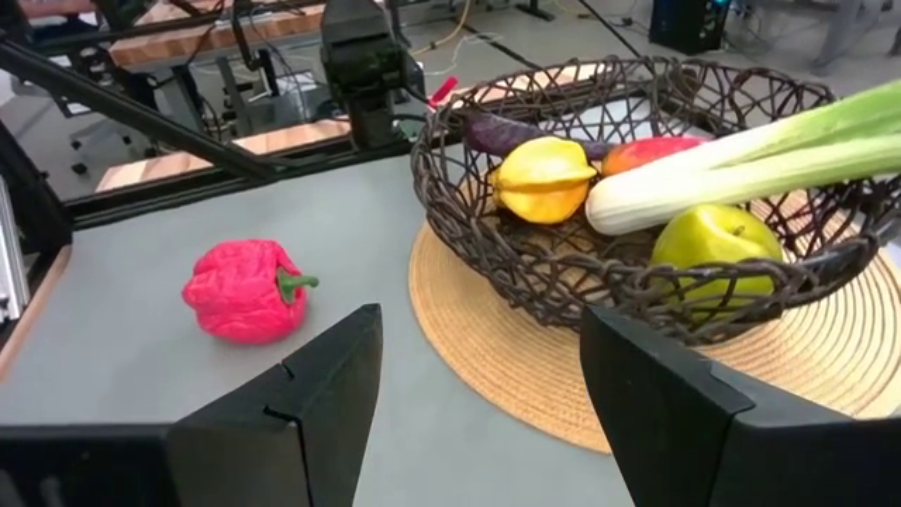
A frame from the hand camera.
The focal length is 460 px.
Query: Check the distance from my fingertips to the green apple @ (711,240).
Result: roughly 21.7 cm
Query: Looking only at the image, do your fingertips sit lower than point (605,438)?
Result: no
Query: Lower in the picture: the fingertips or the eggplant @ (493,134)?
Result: the fingertips
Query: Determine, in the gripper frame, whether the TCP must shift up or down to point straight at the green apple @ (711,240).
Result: down
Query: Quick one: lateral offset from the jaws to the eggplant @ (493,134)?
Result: 2.7 cm to the right
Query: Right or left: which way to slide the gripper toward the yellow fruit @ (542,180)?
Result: right
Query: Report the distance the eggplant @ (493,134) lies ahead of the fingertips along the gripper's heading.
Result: roughly 29.6 cm
